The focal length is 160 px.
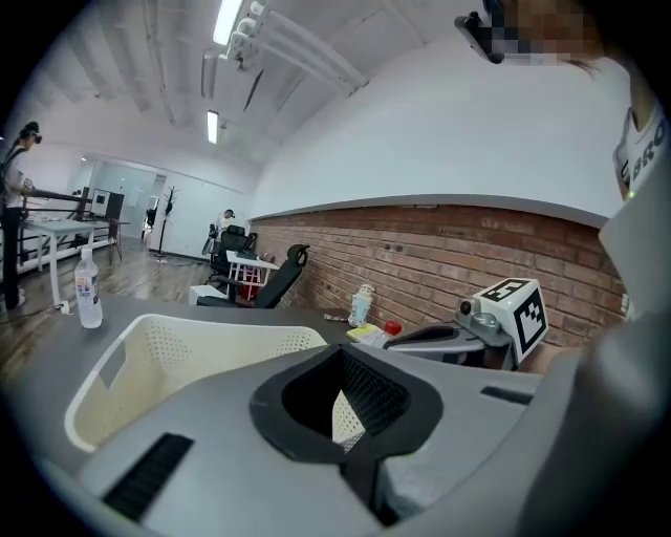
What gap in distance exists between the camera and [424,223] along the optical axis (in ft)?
2.322

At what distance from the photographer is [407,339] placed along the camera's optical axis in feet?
0.562

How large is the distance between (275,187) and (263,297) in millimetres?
1970

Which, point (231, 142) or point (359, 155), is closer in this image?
point (359, 155)

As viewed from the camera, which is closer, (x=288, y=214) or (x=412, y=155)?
(x=412, y=155)

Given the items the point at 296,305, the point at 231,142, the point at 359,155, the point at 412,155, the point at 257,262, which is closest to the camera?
the point at 412,155

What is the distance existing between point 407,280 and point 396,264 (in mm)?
101

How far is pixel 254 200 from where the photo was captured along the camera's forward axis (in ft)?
12.263

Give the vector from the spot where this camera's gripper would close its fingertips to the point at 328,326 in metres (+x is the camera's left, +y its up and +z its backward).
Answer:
(0.045, -0.229, -0.600)

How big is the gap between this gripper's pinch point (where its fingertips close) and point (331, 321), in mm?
706

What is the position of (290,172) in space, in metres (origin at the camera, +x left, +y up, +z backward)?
(0.609, 1.249, -1.895)

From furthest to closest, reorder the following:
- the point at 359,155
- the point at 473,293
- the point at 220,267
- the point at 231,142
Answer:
the point at 231,142 → the point at 220,267 → the point at 359,155 → the point at 473,293

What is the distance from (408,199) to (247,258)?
1900 mm

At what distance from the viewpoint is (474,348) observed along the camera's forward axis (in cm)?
11.8

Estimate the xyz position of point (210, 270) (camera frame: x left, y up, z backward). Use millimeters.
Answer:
(2971, -93, -3157)

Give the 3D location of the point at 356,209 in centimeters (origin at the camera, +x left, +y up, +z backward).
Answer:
(-14.2, 39.8, -106.8)

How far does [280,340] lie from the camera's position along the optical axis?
32.4 cm

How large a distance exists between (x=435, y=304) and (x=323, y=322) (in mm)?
521

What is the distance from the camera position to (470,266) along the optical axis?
53.3 centimetres

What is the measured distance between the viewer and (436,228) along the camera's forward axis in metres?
0.659

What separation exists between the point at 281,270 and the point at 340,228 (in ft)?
2.015

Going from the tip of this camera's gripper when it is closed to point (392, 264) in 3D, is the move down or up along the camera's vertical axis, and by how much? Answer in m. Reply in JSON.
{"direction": "up", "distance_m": 0.060}

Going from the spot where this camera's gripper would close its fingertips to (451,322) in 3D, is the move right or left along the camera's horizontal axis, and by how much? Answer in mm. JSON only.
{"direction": "right", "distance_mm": 156}

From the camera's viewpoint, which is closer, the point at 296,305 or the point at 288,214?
the point at 296,305

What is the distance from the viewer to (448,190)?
20.09 inches

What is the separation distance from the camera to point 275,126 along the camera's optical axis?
2.308 m

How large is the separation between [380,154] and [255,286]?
246.9 centimetres
